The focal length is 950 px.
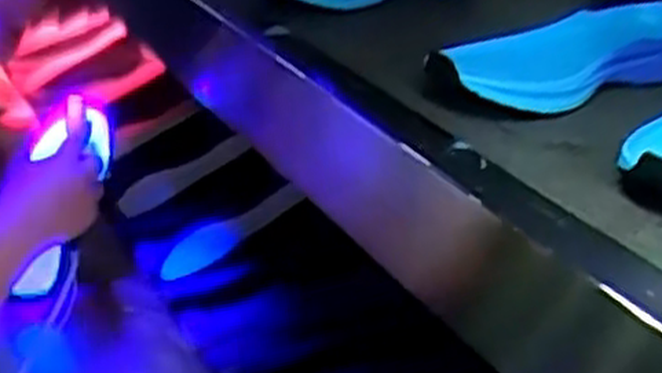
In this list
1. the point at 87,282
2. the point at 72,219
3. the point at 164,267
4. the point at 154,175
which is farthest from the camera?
the point at 154,175

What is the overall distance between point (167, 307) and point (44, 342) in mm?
195

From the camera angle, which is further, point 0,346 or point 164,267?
point 164,267

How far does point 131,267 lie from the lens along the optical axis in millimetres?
1254

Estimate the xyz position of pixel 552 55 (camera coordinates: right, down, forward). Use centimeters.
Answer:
(16.7, -9.8, 71.0)

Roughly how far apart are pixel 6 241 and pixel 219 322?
0.349 metres

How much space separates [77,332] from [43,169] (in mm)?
236

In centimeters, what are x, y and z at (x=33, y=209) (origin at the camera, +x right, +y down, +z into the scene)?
(-30.3, 2.4, 97.7)

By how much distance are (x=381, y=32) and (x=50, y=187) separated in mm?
385

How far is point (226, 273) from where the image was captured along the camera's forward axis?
4.370 ft

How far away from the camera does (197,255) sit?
1.372 metres

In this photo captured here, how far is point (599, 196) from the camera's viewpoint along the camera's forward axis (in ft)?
1.870

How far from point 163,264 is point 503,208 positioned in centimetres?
88.2

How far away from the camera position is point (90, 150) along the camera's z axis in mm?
1036

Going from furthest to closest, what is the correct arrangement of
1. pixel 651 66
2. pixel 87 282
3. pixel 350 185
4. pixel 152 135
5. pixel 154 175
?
pixel 152 135 > pixel 154 175 > pixel 87 282 > pixel 350 185 > pixel 651 66

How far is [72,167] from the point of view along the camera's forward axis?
3.378 ft

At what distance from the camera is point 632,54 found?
0.721 metres

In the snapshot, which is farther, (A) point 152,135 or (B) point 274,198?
(A) point 152,135

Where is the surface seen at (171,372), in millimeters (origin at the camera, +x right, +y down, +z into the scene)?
(-184, 215, 1092)

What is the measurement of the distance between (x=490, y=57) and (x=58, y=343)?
26.54 inches

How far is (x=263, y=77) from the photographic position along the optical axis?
855 mm

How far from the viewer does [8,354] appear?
3.515ft
